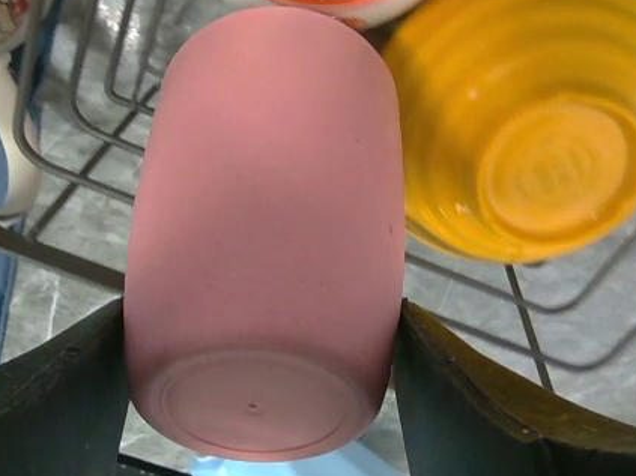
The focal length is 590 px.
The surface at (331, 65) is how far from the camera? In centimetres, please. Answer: approx. 14.6 centimetres
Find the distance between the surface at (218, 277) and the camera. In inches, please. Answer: approx. 4.5 inches
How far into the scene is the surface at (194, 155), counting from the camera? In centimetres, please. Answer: approx. 12.8 centimetres
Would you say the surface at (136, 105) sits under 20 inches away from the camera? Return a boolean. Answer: true
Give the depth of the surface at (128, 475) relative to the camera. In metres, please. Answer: approx. 0.406 metres
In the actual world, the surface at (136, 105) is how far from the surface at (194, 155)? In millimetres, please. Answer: approx. 150 millimetres
